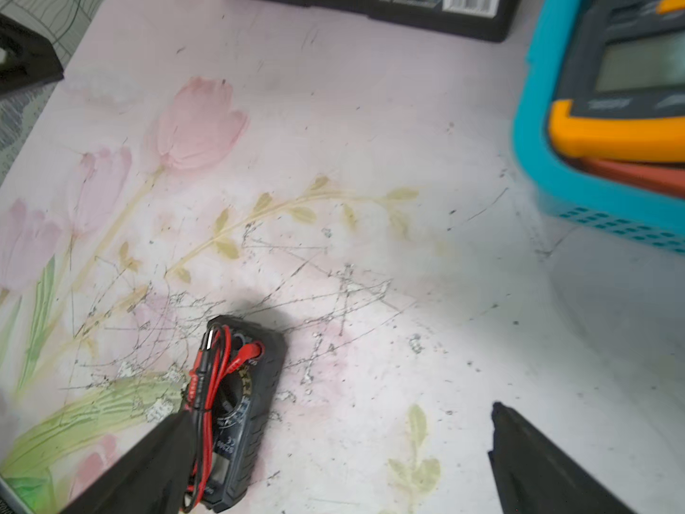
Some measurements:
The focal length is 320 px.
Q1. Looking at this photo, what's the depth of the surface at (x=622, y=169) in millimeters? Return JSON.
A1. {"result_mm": 150}

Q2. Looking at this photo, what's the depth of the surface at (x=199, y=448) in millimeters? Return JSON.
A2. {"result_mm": 216}

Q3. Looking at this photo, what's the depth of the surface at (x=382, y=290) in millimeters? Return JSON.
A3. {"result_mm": 256}

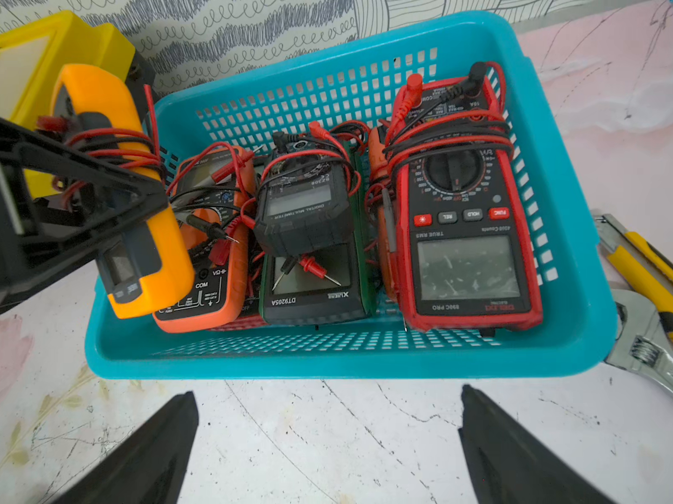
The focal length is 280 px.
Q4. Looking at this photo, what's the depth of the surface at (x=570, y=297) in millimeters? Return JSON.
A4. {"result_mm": 165}

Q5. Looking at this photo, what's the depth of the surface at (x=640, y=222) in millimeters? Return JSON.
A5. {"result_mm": 258}

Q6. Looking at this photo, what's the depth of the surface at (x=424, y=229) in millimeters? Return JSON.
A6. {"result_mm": 196}

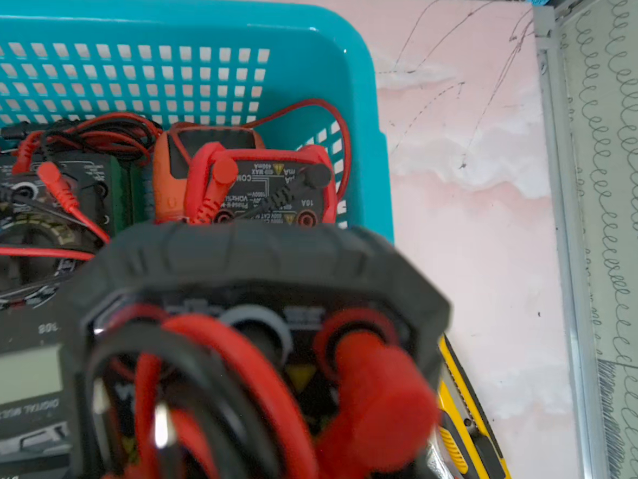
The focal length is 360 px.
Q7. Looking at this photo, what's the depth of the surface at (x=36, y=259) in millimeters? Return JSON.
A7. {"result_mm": 138}

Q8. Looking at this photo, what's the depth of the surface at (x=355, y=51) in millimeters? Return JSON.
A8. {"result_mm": 198}

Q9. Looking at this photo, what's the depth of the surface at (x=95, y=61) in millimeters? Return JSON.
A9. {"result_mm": 177}

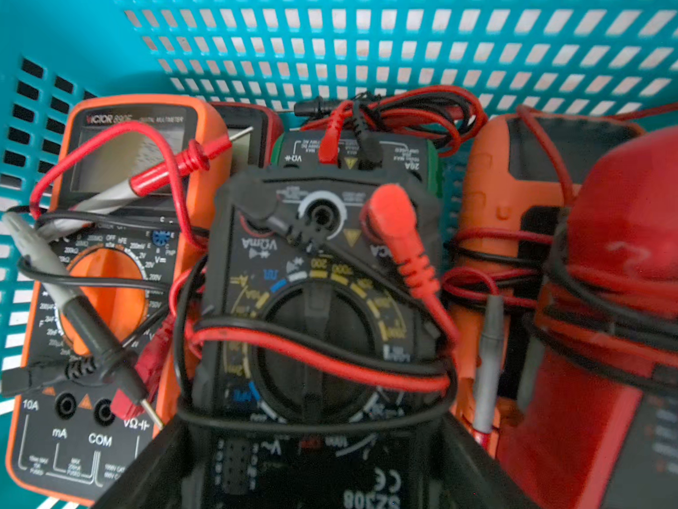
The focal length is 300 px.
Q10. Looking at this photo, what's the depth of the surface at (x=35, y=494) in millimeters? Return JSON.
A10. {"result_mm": 131}

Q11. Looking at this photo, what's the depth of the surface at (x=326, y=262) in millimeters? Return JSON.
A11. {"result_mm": 78}

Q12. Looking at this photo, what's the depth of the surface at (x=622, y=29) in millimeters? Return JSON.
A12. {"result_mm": 124}

